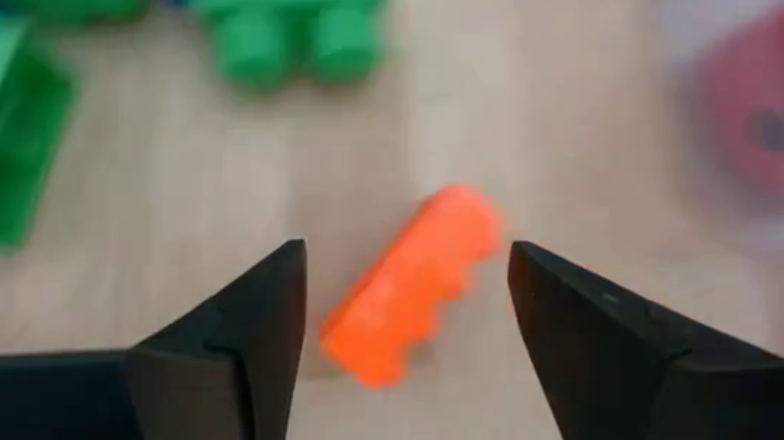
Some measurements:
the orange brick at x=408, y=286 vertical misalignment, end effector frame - Down 13 mm.
